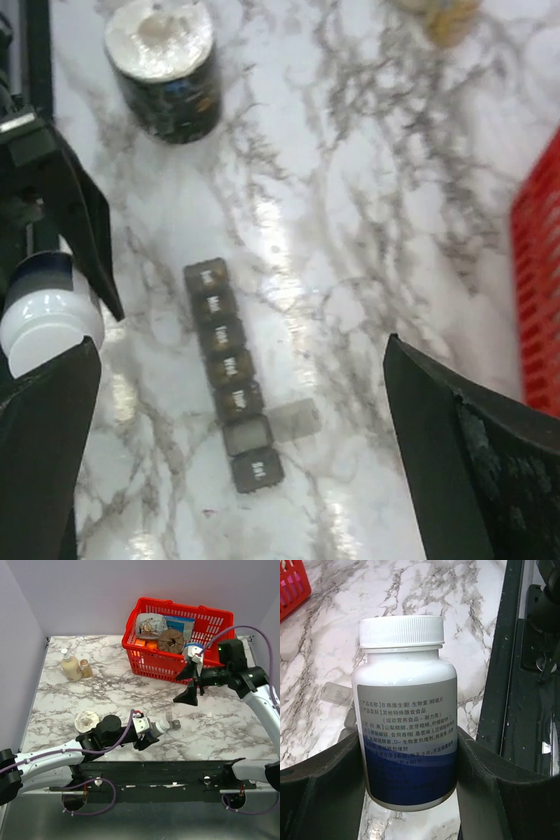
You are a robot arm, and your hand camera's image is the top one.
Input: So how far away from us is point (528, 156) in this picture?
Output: Approximately 526 mm.
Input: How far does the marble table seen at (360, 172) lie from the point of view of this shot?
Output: The depth is 515 mm.
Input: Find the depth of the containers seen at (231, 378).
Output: 420 mm, roughly.
